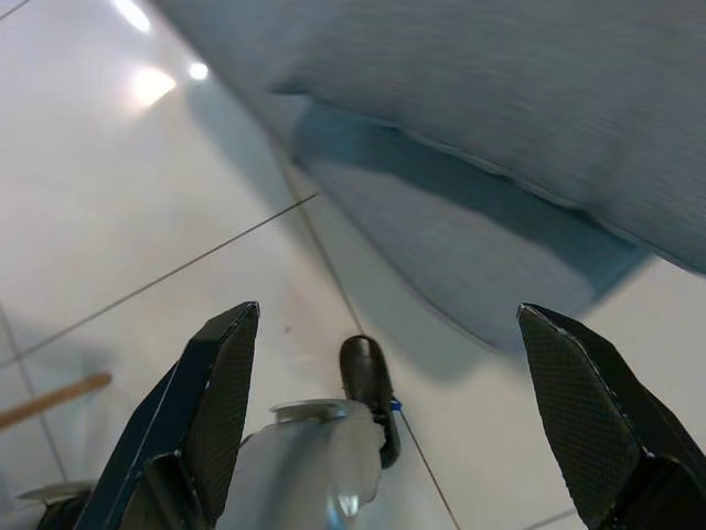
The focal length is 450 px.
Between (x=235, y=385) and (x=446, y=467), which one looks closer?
(x=235, y=385)

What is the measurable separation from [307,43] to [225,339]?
0.696 ft

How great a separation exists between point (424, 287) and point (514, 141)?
0.435ft

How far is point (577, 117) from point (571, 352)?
173 mm

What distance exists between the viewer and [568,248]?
313mm

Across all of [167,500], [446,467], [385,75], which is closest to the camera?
[167,500]

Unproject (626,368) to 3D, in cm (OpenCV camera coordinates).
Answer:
(4.8, 1.9, 7.9)

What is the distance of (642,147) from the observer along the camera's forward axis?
0.696 ft

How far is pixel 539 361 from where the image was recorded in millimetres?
101

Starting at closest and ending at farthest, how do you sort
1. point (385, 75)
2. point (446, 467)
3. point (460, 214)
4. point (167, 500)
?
point (167, 500), point (385, 75), point (460, 214), point (446, 467)

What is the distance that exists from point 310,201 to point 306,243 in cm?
6.8

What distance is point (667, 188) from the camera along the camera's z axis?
211 millimetres

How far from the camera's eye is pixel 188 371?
7.9 centimetres

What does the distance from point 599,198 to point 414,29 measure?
130 mm

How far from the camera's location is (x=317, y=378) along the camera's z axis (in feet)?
2.255

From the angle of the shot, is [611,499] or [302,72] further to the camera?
[302,72]

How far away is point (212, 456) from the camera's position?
0.078m

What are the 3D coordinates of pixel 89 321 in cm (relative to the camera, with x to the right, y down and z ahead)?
(-44.8, 10.3, 75.6)

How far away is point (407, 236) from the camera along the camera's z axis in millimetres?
334

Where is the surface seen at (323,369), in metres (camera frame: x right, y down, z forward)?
(-0.045, 0.166, 0.686)

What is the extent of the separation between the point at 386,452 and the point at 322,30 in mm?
554

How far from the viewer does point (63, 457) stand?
2.418ft
